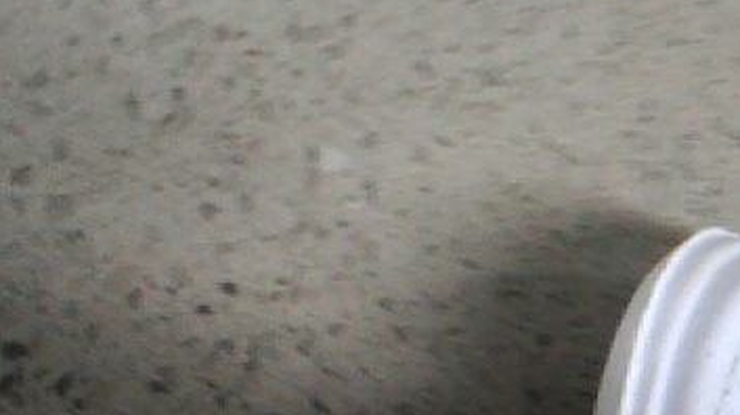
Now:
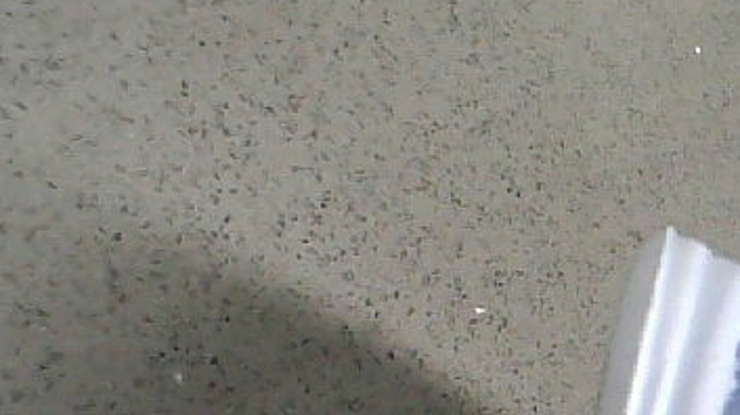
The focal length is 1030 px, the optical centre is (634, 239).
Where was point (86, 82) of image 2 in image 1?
[528, 107]
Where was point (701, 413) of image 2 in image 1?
moved
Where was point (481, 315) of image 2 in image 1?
out of view
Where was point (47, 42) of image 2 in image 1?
[483, 46]
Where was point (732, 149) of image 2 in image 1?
out of view
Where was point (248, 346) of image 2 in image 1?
out of view
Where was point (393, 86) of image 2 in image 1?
out of view
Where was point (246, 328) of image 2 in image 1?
out of view
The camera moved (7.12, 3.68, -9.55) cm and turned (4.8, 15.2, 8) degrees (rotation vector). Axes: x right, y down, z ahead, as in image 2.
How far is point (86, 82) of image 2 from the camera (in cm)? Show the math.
Match in image 1: (528, 107)
Lens distortion: small
Corrected for the turn = (528, 107) rotated by (-4.8, -15.2, -8) degrees = (227, 225)
Shift in y = 225 - 82 = 143 px
Pixels from centre = 225 - 239 = -14 px
Depth = (focal length · move down - pixels from centre · move ahead) / shift = (1030 · 3.68 - (-14) · (-9.55)) / 143 = (3790.4 - 133.7) / 143 = 3656.7 / 143 = 25.6 cm
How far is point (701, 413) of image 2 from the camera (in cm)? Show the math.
Match in image 1: it moved, so can't triangulate
Depth ≈ 10.2 cm
